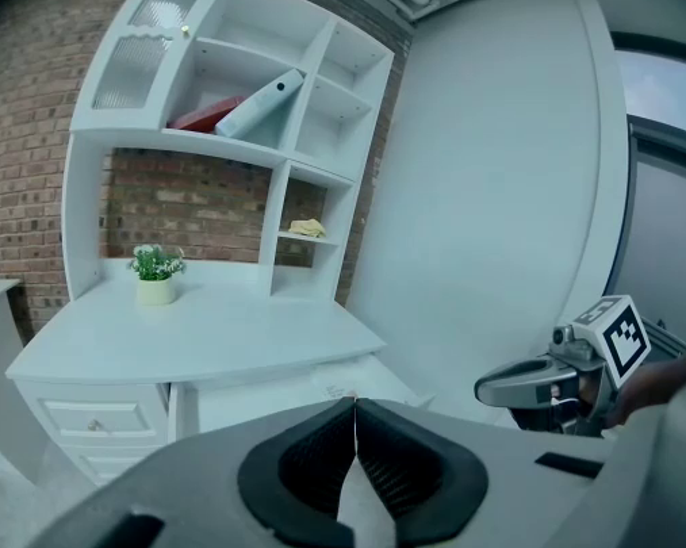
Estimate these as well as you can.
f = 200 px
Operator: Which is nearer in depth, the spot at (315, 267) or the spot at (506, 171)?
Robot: the spot at (506, 171)
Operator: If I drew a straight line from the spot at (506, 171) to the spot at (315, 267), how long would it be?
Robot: around 90.9 centimetres
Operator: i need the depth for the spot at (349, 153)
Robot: around 83.9 centimetres
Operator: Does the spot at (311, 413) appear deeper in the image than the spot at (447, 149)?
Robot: no
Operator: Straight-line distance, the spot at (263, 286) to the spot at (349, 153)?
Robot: around 66.6 centimetres
